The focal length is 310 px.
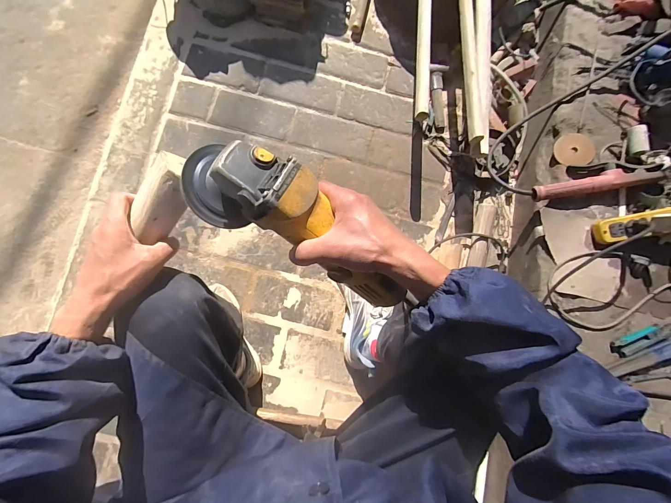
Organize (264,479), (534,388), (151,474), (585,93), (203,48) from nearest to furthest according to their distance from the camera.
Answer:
(534,388)
(264,479)
(151,474)
(585,93)
(203,48)

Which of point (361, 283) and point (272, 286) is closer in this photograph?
point (361, 283)

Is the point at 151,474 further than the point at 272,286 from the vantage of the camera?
No

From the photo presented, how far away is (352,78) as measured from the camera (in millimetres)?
1002

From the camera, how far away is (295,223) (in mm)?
313

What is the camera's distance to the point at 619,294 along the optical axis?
29.90 inches

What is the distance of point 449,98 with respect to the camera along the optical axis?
1.03m

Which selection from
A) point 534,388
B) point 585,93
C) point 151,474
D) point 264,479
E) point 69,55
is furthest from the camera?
point 69,55

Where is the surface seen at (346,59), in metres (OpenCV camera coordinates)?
(0.035, -0.619, 1.014)

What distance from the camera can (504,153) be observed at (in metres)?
0.95

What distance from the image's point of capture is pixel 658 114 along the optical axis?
2.780ft

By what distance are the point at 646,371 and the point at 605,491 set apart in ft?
2.37

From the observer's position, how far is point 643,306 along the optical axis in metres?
0.76

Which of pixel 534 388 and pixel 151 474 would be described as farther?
pixel 151 474

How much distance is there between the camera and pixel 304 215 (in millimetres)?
314

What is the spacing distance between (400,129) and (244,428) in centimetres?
88.1

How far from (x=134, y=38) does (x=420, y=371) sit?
60.40 inches

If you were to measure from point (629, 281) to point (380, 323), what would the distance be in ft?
1.99

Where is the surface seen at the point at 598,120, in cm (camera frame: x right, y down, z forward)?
(70.5, -35.2, 84.4)

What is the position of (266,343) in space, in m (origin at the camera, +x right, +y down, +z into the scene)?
(-0.187, 0.248, 0.848)

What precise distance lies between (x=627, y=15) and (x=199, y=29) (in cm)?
125.6

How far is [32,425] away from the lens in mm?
272

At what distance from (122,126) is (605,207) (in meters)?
1.35
